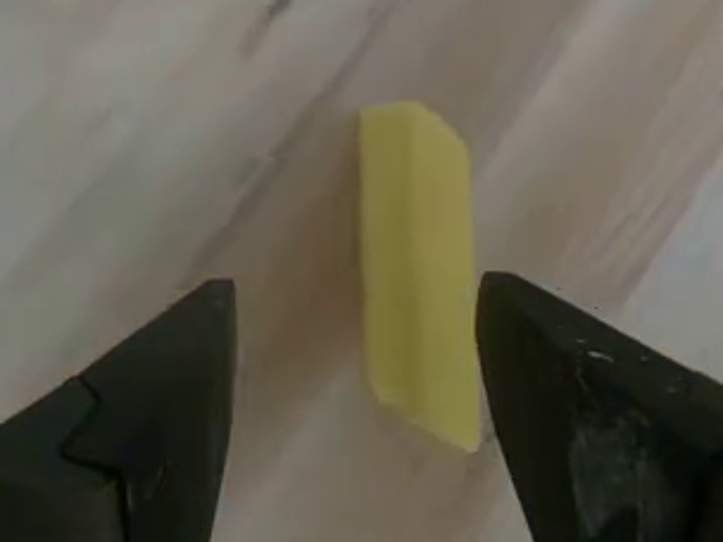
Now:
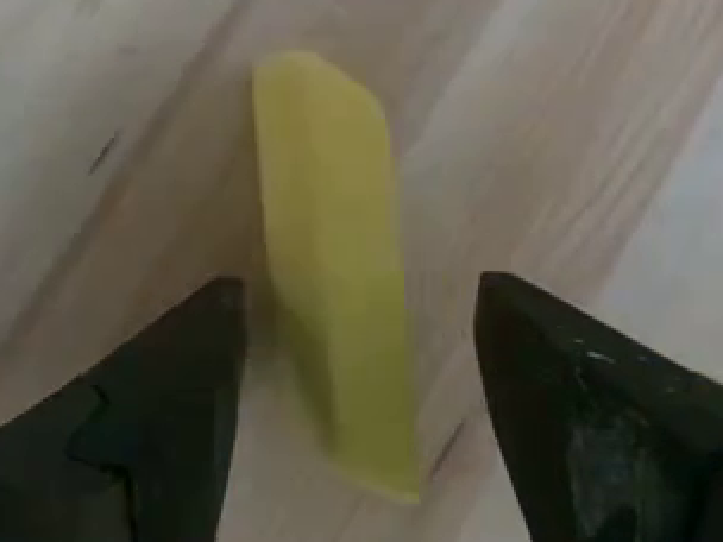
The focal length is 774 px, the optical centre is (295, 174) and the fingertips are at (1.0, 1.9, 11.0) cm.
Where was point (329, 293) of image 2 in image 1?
[417, 289]
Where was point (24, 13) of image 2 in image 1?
[193, 62]
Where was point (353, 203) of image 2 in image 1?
[440, 219]
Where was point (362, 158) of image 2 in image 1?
[444, 185]
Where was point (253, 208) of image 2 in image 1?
[355, 221]
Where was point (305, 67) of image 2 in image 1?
[407, 113]
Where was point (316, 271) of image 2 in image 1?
[407, 272]
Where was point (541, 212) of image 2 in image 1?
[577, 237]
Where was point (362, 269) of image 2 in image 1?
[444, 271]
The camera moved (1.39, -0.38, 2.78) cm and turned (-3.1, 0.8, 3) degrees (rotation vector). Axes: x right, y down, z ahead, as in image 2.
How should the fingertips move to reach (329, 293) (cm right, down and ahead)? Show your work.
Match in image 1: (417, 289)
Lens distortion: small
Without the rotation = (417, 289) rotated by (3.1, -0.8, -3) degrees = (410, 240)
Disparity in x = 410 - 329 = 81 px
Pixels from centre = 410 - 295 = 115 px
Depth = (focal length × move right - pixels from centre × move ahead) / disparity = (774 × 1.39 - 115 × 2.78) / 81 = (1075.86 - 319.7) / 81 = 756.16 / 81 = 9.3 cm
Right of the camera = (x - centre x) × depth / focal length = (329 - 295) × 9.3 / 774 = 0.4 cm
Down from the camera = (y - centre y) × depth / focal length = (293 - 174) × 9.3 / 774 = 1.4 cm
From the fingertips = (right, down, depth) - fingertips = (0.4, 1.4, 9.3) - (1.0, 1.9, 11.0) = (-0.6, -0.5, -1.7) cm
Between the fingers? yes
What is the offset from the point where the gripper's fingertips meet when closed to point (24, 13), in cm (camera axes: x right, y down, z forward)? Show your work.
Match in image 1: (193, 62)
Lens distortion: small
Without the rotation = (193, 62) rotated by (3.1, -0.8, -3) degrees = (174, 24)
Disparity in x = 174 - 24 = 150 px
Pixels from centre = 174 - 295 = -121 px
Depth = (focal length × move right - pixels from centre × move ahead) / disparity = (774 × 1.39 - (-121) × 2.78) / 150 = (1075.86 - (-336.38)) / 150 = 1412.24 / 150 = 9.4 cm
Right of the camera = (x - centre x) × depth / focal length = (24 - 295) × 9.4 / 774 = -3.3 cm
Down from the camera = (y - centre y) × depth / focal length = (13 - 174) × 9.4 / 774 = -2.0 cm
From the fingertips = (right, down, depth) - fingertips = (-3.3, -2.0, 9.4) - (1.0, 1.9, 11.0) = (-4.3, -3.9, -1.6) cm
Between the fingers? no
